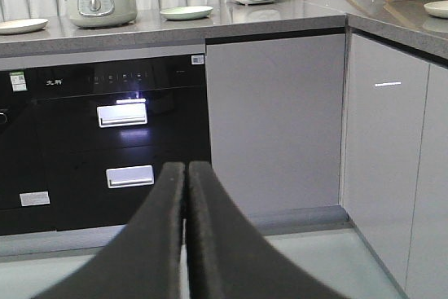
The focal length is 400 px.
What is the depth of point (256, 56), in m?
1.343
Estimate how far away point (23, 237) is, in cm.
153.7
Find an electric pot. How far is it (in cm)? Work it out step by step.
Location: (104, 6)
Endpoints: (66, 9), (135, 3)
Size in pixels = √((135 − 66)² + (9 − 3)²) = 69 px
Actual size ≈ 24.0 cm
Distance from the camera = focal length × actual size / size in pixels = 400 × 24.0 / 69 = 139.1 cm
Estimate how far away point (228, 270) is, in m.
0.066
